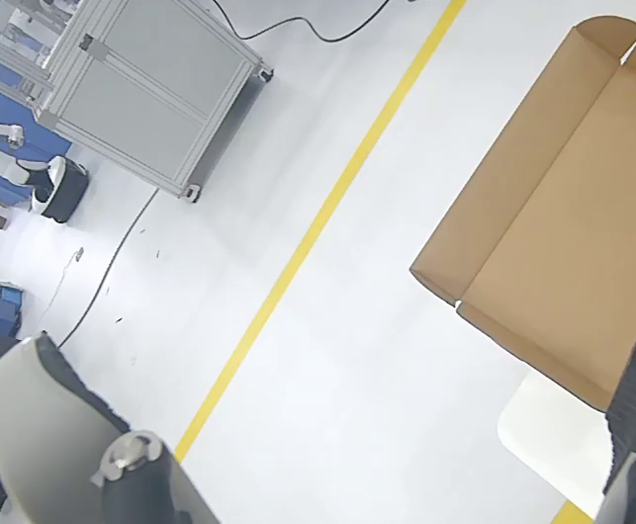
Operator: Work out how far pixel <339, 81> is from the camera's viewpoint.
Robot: Pixel <339, 81> appears at a camera distance of 2.6 metres.
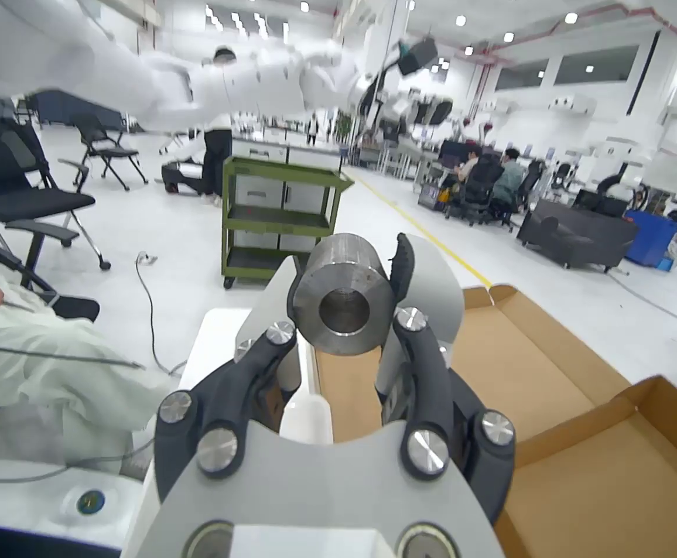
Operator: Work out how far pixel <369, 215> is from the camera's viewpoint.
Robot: Pixel <369, 215> appears at a camera distance of 3.7 metres.
